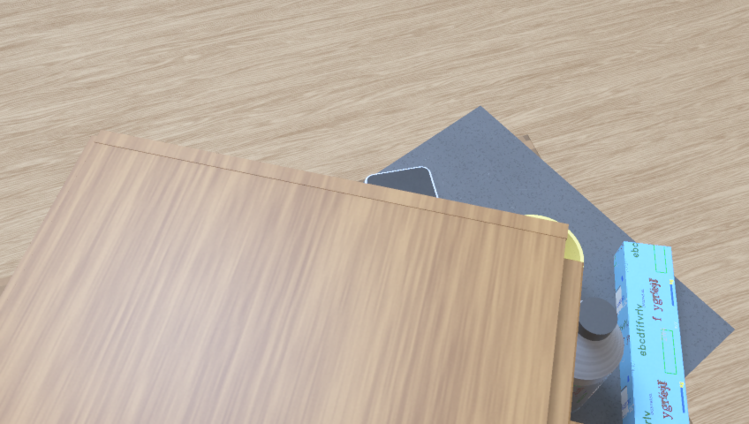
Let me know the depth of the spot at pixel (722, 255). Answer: ~63.0 inches
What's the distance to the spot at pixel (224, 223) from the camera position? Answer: ~13.6 inches
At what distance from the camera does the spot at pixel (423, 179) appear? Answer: ~29.9 inches
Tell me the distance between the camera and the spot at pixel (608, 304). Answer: ~20.8 inches
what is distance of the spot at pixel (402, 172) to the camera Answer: ~30.0 inches
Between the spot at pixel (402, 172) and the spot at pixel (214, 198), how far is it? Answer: ~16.8 inches
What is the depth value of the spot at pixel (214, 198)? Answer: ~13.9 inches
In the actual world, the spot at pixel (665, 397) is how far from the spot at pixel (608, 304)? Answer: ~5.7 inches
